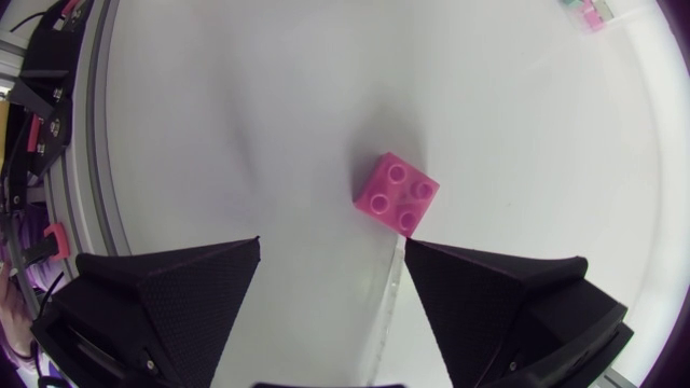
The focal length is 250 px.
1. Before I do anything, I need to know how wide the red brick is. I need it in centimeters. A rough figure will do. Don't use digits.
three centimetres
